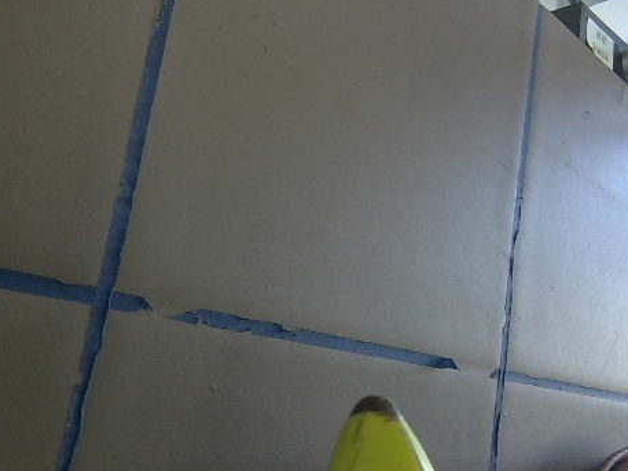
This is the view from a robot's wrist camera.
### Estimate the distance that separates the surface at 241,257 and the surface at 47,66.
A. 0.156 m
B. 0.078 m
A

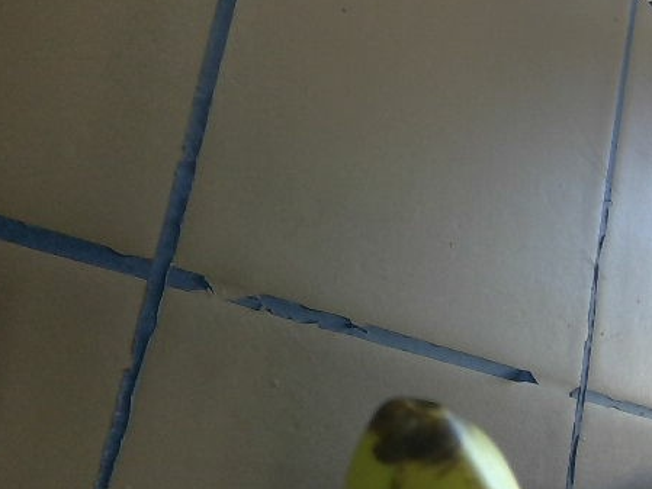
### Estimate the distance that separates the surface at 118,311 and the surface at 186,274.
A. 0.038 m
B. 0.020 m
A

